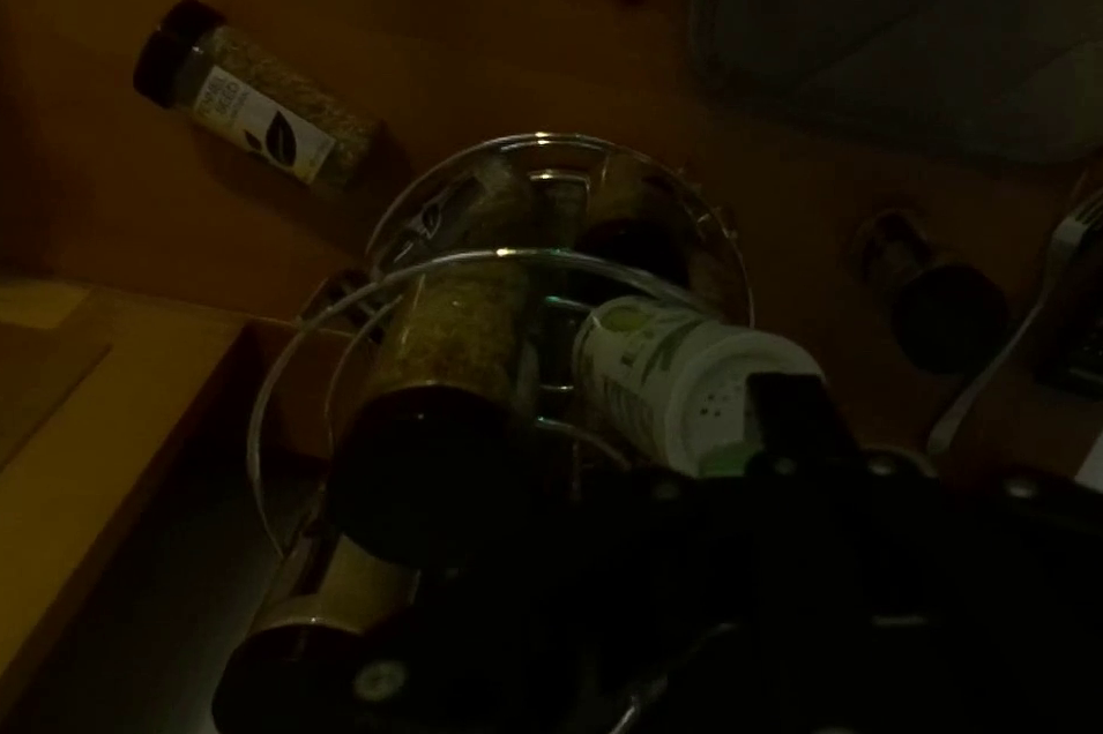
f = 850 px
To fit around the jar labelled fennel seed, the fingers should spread 1.5 in.
